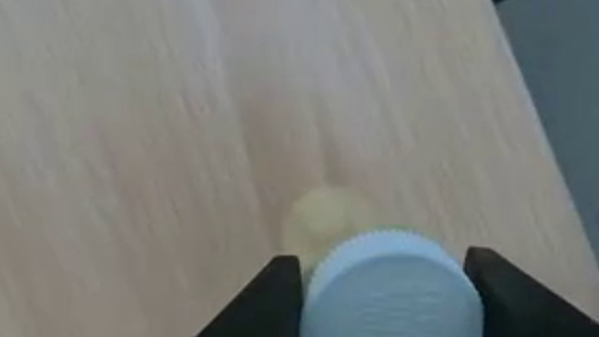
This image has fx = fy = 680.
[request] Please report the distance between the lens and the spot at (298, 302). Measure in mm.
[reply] Approx. 88 millimeters.
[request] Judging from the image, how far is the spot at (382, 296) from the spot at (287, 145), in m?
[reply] Approx. 0.07 meters.
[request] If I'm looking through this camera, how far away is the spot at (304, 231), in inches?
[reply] Approx. 6 inches.
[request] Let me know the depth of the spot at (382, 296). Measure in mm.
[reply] Approx. 86 millimeters.
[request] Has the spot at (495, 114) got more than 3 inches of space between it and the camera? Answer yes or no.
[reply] Yes.
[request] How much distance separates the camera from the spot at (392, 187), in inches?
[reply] Approx. 6 inches.
